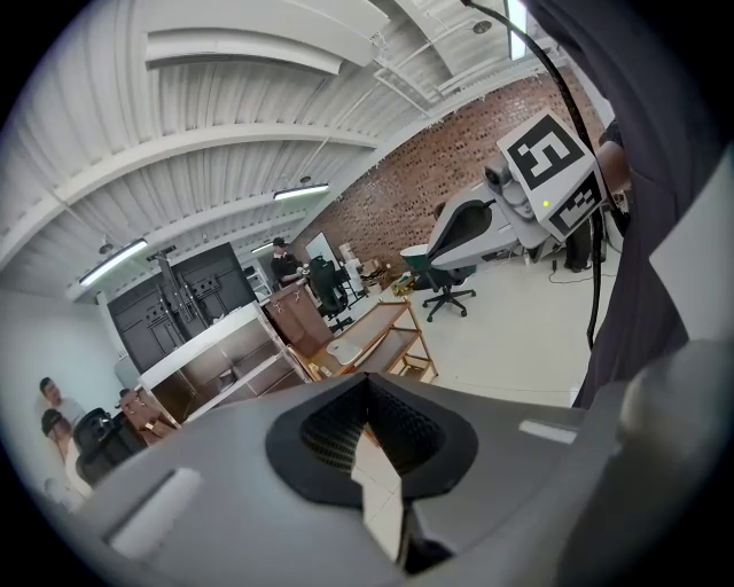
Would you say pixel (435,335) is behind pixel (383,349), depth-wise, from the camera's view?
yes

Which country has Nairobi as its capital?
Nairobi is the capital of Kenya.

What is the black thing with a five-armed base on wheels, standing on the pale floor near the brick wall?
An office chair

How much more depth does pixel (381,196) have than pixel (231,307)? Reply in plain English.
It's 2.18 metres farther away.

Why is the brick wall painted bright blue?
It isn't blue; it's reddish-brown.

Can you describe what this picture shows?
A fisheye view from a gripper shows a workshop-like room with a white ribbed ceiling, a brick wall, office chairs, shelving, a few people in the background and a second gripper with black-and-white square markers.

